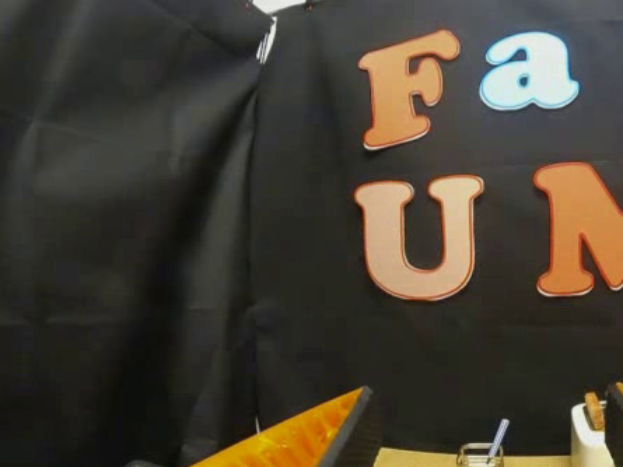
The distance from the camera to the spot at pixel (445,432) exceeds that to the spot at pixel (585,417) by 11 in.
From where the picture was taken, the spot at pixel (387,32) is about 44 in away.
Of the spot at pixel (412,140) and the spot at pixel (115,69), nearest the camera position is the spot at pixel (115,69).
